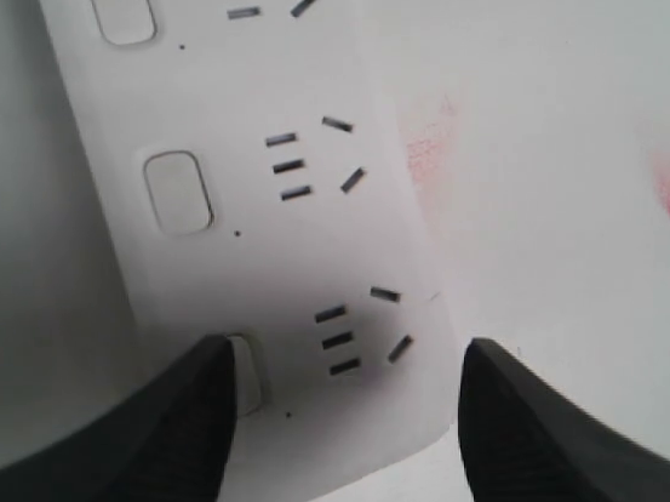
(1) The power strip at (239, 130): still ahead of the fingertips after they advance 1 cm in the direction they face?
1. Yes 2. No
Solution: 1
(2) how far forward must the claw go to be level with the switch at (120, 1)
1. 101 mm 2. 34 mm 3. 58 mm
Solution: 2
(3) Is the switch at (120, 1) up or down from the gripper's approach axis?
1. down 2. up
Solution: 2
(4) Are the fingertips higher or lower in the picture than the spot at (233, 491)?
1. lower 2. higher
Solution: 2
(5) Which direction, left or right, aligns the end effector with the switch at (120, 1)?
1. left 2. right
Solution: 1
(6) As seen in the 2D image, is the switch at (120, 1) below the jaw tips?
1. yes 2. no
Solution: 2
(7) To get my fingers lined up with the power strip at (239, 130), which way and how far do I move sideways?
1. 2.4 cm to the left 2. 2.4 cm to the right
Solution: 1
